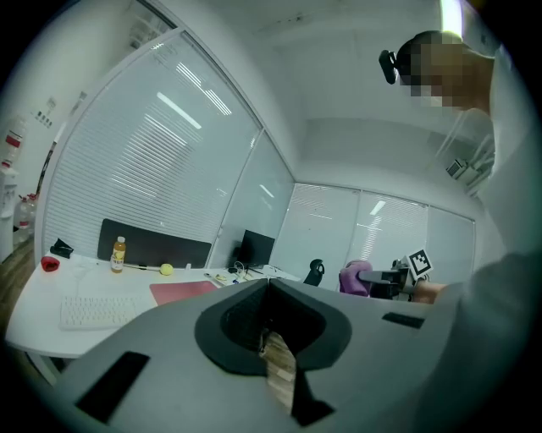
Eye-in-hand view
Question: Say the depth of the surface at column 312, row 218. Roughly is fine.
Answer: It's about 203 cm away.

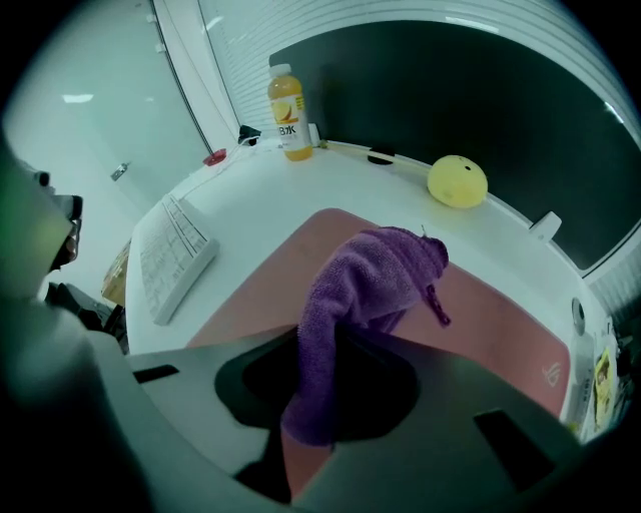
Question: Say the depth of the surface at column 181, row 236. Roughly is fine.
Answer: It's about 17 cm away.

